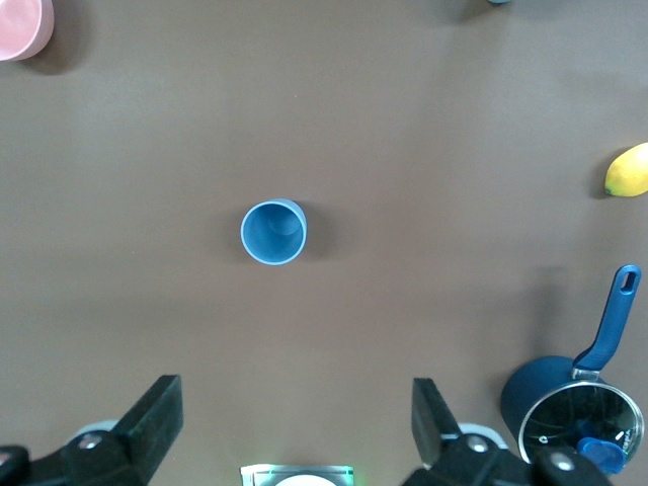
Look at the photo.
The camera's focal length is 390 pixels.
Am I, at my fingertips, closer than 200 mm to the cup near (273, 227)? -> No
